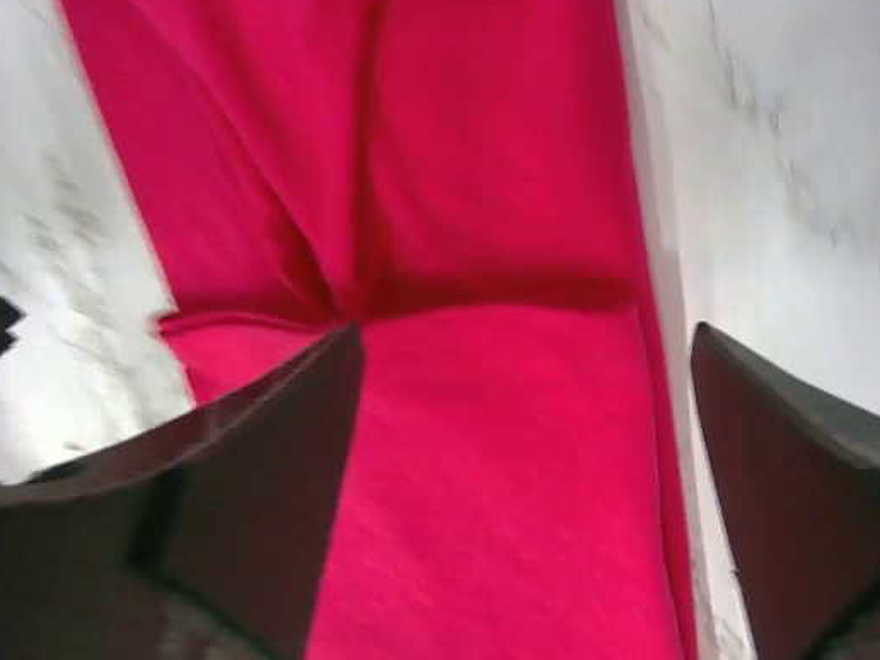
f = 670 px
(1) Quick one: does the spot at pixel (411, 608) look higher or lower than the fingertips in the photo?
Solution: Lower.
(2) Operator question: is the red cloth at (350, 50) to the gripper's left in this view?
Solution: Yes.
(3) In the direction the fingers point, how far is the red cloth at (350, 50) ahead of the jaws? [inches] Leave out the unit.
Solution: 4.2
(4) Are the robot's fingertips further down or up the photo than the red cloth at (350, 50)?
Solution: Down.
